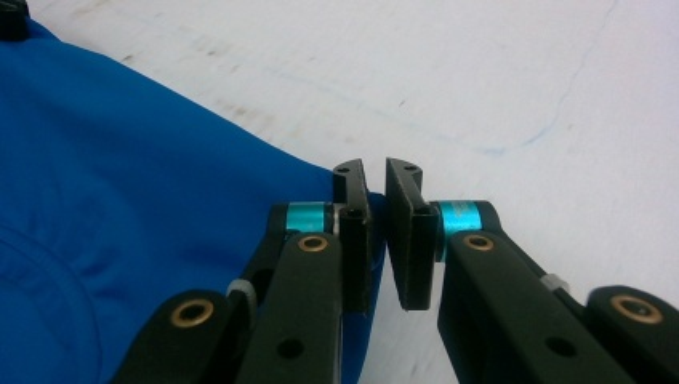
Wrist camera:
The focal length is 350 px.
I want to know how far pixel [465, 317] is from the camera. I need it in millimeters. Its depth is about 68 millimeters.
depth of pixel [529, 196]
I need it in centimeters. About 15.9 centimeters.
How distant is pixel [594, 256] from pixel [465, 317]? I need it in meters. Approximately 0.107 meters.
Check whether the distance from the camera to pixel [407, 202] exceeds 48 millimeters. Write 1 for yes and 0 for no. 1
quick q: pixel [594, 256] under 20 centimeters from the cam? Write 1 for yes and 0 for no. 1
